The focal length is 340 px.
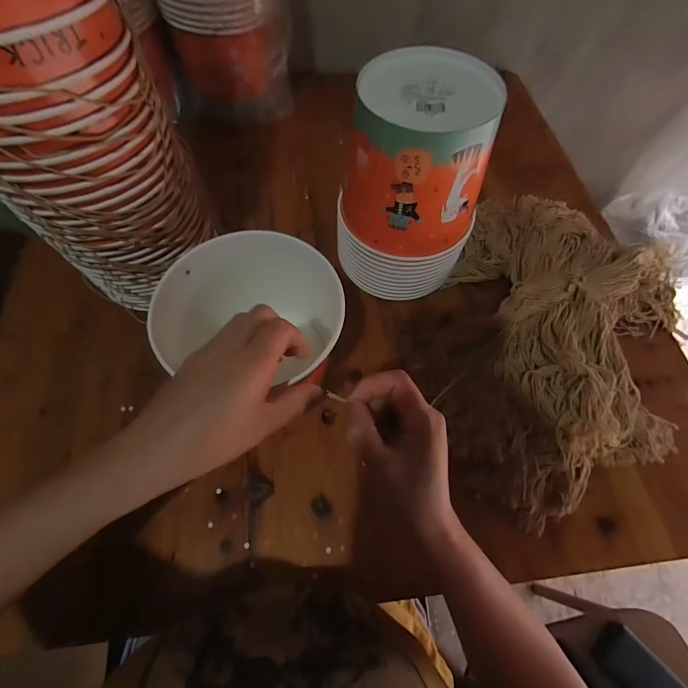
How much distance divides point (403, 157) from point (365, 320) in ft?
0.649

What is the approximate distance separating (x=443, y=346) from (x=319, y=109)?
484 mm

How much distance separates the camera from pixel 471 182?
33.4 centimetres

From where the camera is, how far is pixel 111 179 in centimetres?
29.1

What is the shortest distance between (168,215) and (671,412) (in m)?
0.604

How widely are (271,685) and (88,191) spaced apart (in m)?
0.382

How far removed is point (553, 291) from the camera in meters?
0.380

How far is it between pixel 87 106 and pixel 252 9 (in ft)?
1.175

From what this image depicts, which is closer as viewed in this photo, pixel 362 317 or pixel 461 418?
pixel 461 418

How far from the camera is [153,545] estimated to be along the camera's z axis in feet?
1.085

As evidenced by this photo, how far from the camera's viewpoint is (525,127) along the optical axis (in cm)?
61.0

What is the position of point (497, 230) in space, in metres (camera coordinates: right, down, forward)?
(0.219, -0.163, 0.491)

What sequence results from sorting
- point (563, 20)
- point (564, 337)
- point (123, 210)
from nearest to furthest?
point (123, 210) → point (564, 337) → point (563, 20)

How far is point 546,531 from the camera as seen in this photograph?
1.121 ft

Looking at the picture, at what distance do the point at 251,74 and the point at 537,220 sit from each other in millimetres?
480

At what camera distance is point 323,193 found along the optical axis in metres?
0.532

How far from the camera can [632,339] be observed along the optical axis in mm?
439

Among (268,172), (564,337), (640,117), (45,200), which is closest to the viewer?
(45,200)

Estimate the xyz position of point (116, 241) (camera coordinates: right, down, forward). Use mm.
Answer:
(-219, -99, 330)

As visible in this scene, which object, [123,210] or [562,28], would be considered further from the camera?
[562,28]

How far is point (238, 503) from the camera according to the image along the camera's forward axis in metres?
0.353

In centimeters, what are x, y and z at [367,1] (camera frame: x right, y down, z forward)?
(4.2, -62.4, 62.6)

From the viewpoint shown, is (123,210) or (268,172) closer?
(123,210)
